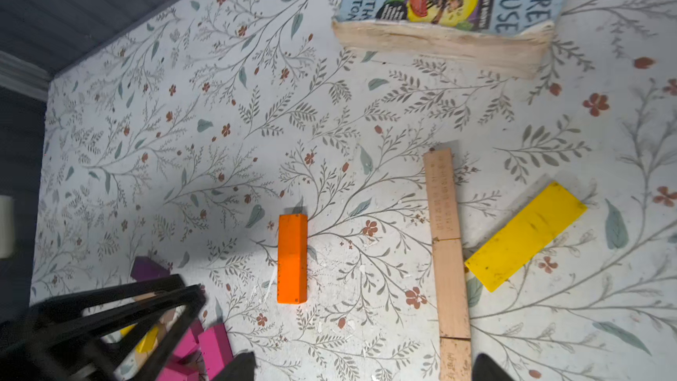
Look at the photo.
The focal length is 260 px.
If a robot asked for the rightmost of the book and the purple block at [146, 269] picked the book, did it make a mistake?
No.
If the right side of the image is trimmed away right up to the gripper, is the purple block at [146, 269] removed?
No.
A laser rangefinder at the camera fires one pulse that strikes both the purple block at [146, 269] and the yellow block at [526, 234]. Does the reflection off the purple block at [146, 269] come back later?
Yes.
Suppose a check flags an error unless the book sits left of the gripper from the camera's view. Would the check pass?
No.
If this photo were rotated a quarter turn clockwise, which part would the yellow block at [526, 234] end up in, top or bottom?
Bottom.
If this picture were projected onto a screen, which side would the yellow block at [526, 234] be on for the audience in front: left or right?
Right.
